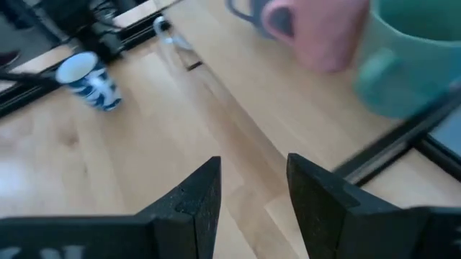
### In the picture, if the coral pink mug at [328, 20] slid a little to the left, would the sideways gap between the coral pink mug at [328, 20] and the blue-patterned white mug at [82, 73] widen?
no

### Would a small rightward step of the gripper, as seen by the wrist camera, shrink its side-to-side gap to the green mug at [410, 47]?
yes

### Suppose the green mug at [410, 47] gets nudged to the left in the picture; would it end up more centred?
yes

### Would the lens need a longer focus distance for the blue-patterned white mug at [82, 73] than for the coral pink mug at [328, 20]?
yes

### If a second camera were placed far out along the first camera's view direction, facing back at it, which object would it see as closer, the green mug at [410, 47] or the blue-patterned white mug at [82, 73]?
the blue-patterned white mug

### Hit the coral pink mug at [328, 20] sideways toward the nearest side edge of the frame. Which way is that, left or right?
right

